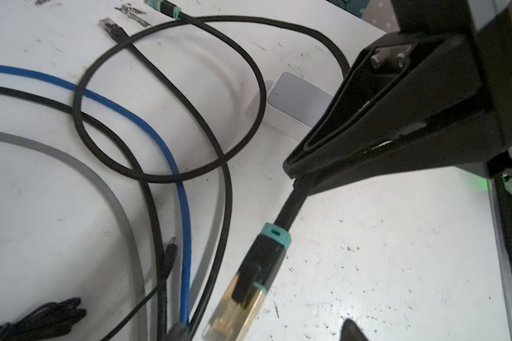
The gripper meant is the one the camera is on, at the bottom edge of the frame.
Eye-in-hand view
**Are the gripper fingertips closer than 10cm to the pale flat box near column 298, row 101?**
No.

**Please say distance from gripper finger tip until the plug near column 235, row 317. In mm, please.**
Approximately 9mm.

